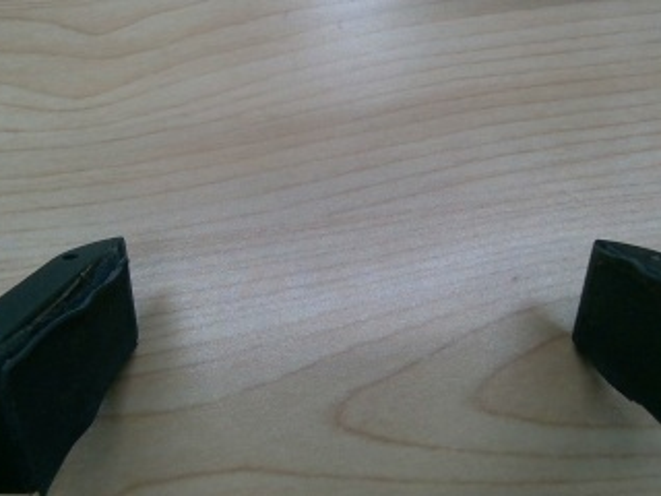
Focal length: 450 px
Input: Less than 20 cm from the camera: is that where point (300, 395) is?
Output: yes
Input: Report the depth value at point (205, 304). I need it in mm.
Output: 100 mm
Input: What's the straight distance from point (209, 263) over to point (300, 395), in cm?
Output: 4 cm
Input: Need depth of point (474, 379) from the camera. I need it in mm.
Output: 96 mm
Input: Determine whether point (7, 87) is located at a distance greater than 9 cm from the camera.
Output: yes
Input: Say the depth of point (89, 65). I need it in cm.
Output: 13 cm
